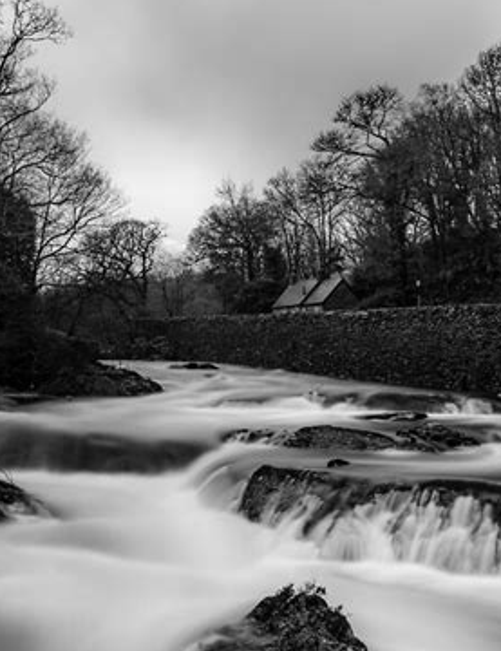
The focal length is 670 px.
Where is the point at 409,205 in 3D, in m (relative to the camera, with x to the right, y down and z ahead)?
(8.29, -6.21, 35.64)

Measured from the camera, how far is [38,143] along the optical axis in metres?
23.7

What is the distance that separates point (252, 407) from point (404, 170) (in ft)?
73.6

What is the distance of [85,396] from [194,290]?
48.0 meters

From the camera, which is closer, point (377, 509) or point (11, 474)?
point (377, 509)

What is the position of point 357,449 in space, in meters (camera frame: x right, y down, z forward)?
(1.37, 1.60, 8.52)

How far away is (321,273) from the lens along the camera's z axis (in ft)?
169

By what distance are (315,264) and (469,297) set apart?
22.7m

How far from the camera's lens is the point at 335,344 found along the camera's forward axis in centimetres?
1962

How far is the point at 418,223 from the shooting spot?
37.0 meters

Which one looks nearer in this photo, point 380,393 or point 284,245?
point 380,393

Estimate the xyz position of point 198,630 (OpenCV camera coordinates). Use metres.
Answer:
(-0.35, 2.06, 4.34)

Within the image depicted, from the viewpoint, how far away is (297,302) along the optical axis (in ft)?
149

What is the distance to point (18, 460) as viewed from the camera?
895 centimetres

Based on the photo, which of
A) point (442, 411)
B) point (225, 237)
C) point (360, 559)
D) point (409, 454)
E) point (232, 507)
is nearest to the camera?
point (360, 559)

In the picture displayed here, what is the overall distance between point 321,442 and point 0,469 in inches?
161

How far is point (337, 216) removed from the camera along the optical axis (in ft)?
171

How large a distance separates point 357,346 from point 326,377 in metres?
1.64

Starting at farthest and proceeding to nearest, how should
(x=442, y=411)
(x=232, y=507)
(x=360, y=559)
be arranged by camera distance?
(x=442, y=411)
(x=232, y=507)
(x=360, y=559)

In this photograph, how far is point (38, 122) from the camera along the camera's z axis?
23.7m

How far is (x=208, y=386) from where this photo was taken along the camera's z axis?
18.7 meters

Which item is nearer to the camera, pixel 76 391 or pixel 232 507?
pixel 232 507

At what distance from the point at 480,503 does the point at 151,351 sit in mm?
28340
